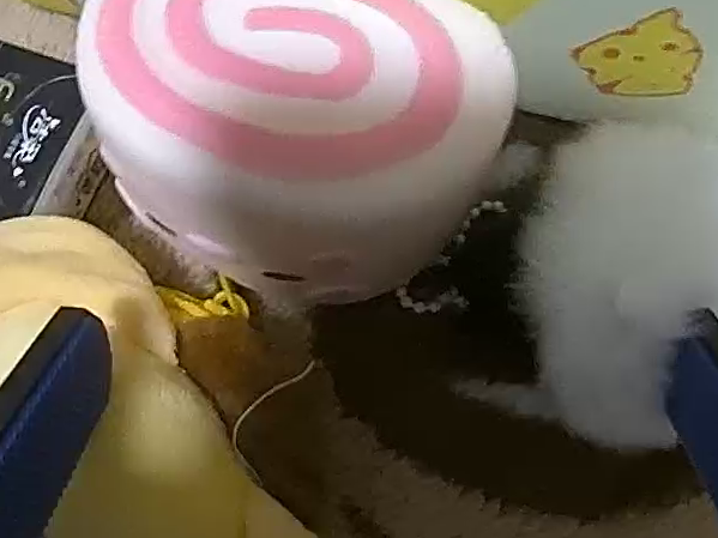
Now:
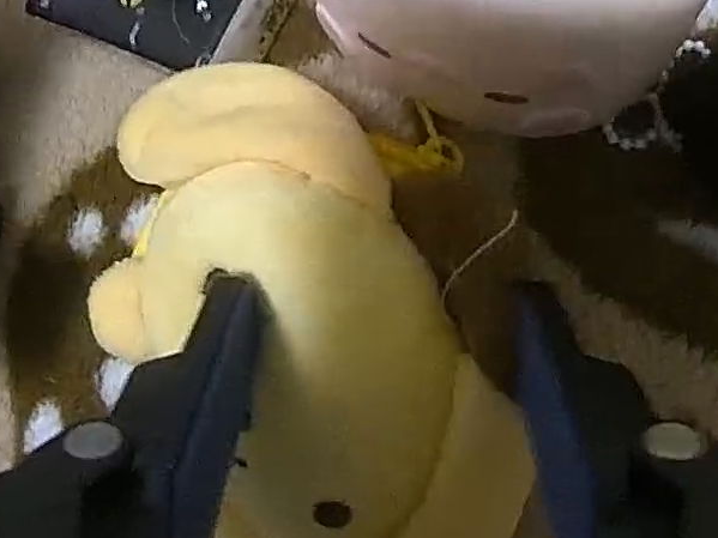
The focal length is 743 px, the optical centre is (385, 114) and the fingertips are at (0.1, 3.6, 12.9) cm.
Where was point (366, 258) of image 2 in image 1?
[150, 397]
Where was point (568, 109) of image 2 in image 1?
[342, 286]
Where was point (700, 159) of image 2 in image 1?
[493, 318]
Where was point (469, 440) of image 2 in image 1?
out of view
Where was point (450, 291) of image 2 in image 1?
[238, 434]
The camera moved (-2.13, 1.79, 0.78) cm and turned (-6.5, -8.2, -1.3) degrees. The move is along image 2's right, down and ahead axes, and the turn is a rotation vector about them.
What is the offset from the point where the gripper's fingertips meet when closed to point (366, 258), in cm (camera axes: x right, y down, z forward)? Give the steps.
In image 1: (150, 397)
Lens distortion: too large to triangulate
Estimated depth ≈ 11.5 cm
Right of the camera = (x - centre x) × depth / focal length = (366 - 385) × 11.5 / 743 = -0.3 cm
Down from the camera = (y - centre y) × depth / focal length = (258 - 114) × 11.5 / 743 = 2.2 cm
Offset = (right, down, depth) - fingertips = (-0.3, 2.2, 11.5) - (0.1, 3.6, 12.9) = (-0.4, -1.4, -1.4) cm
Would the fingertips close on that exact spot? maybe
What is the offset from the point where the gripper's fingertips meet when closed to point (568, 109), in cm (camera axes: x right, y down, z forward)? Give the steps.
In image 1: (342, 286)
Lens distortion: small
Corrected for the turn = (342, 286) rotated by (6.5, 8.2, 1.3) degrees = (446, 199)
Disparity in x = 446 - 568 = -122 px
Pixels from centre = 446 - 385 = 61 px
Depth = (focal length × move right - pixels from centre × move ahead) / disparity = (743 × (-2.13) - 61 × 0.78) / (-122) = (-1582.59 - 47.58) / (-122) = -1630.17 / (-122) = 13.4 cm
Right of the camera = (x - centre x) × depth / focal length = (568 - 385) × 13.4 / 743 = 3.3 cm
Down from the camera = (y - centre y) × depth / focal length = (109 - 114) × 13.4 / 743 = -0.1 cm
Offset = (right, down, depth) - fingertips = (3.3, -0.1, 13.4) - (0.1, 3.6, 12.9) = (3.2, -3.7, 0.5) cm
Would the fingertips close on that exact spot? no
